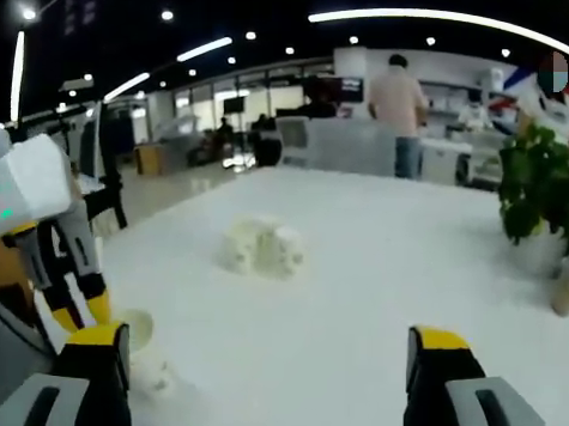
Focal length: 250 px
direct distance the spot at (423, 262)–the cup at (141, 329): 49.2 cm
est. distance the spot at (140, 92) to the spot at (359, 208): 620.3 cm
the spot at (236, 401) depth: 22.0 cm
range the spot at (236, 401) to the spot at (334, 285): 25.4 cm
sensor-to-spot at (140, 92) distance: 488.2 cm
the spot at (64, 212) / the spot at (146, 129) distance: 621.7 cm
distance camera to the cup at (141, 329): 20.4 cm
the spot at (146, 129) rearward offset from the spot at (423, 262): 470.8 cm
